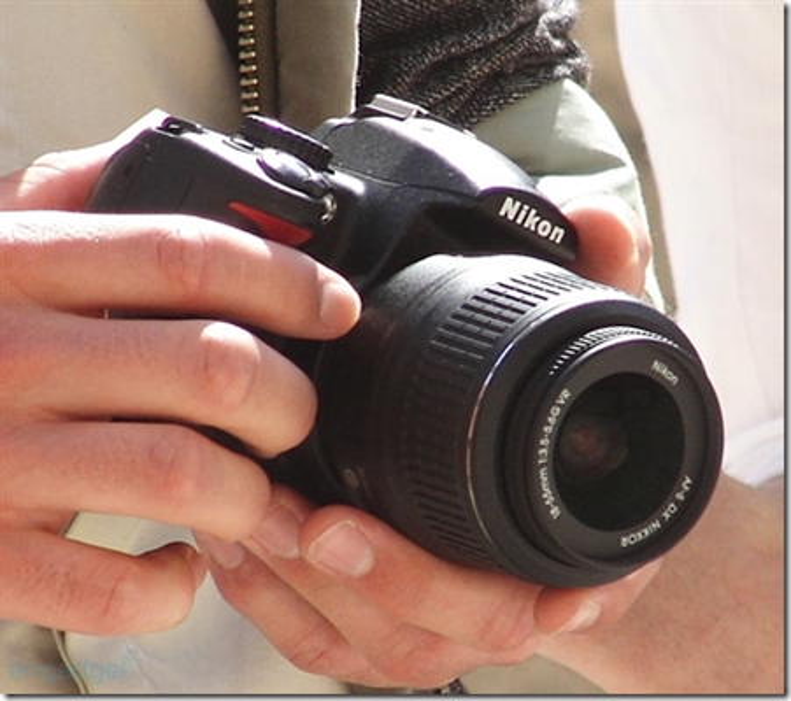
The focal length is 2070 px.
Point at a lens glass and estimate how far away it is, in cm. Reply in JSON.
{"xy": [618, 451], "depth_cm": 51.3}
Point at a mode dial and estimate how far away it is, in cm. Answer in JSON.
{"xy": [285, 141], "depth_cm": 52.2}
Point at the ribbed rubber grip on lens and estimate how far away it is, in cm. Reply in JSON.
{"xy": [453, 403], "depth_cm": 48.1}
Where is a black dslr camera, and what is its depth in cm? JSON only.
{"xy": [458, 344], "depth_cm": 48.7}
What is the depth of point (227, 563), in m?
0.559
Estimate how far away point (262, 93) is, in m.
0.614
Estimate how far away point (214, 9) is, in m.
0.625
